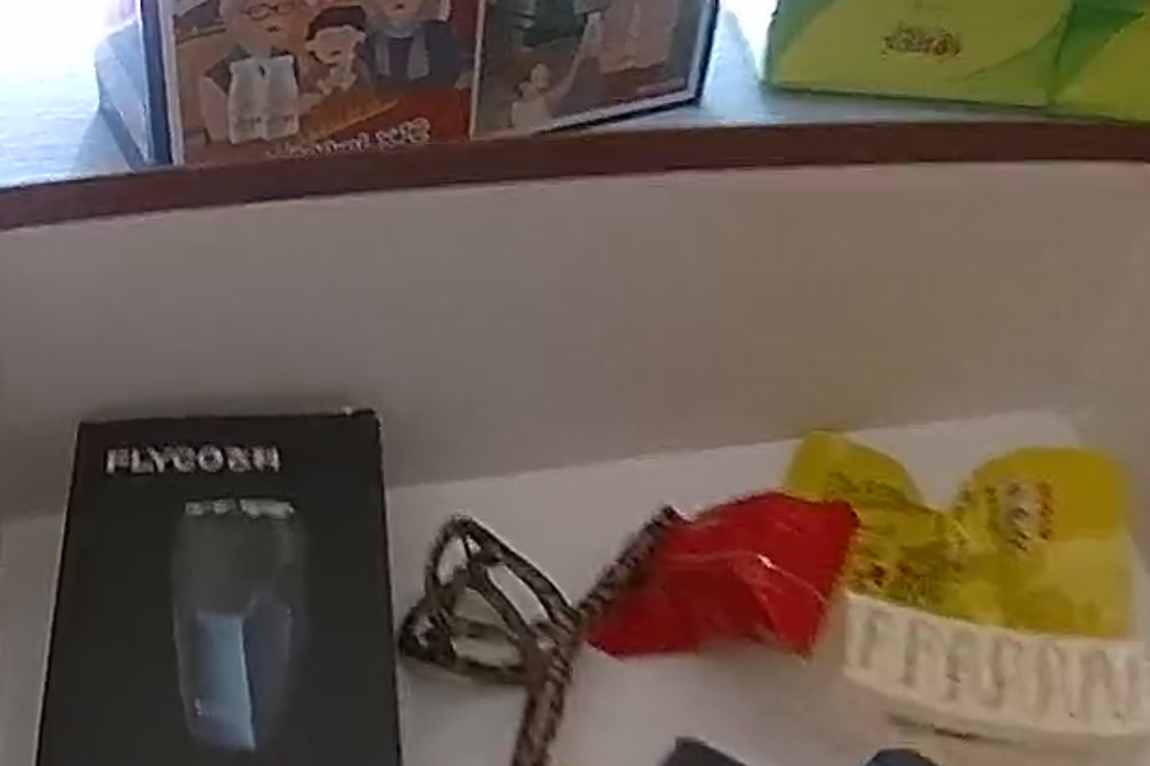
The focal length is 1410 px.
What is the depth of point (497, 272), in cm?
34.2
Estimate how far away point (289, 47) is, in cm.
43.8
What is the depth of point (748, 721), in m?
0.347
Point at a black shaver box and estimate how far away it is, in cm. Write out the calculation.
Position in the image: (221, 763)
Endpoints: (47, 676), (394, 676)
Size in the image = 394 - 47 = 347 px
Real size: about 7.6 cm
Depth = focal length * real size / size in the image = 1410 * 7.6 / 347 = 30.9 cm
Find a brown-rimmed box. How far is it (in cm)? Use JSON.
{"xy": [587, 332], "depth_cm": 36.2}
